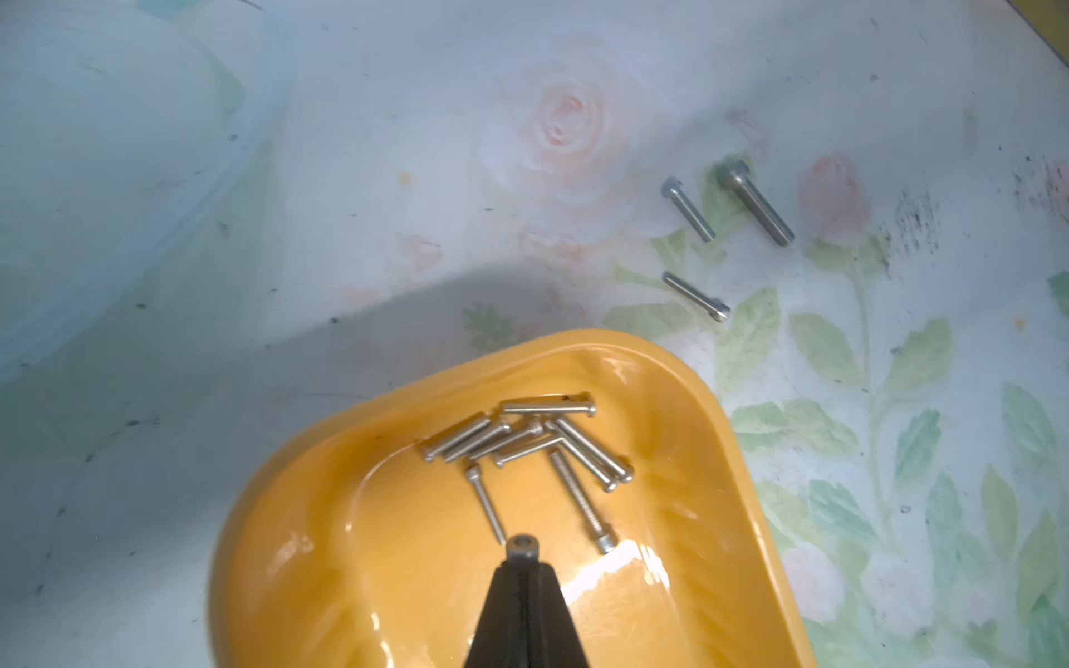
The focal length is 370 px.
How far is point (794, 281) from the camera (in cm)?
19.7
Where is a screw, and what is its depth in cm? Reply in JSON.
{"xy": [603, 534], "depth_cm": 17.4}
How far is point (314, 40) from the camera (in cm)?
17.7
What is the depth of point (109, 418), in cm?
15.7
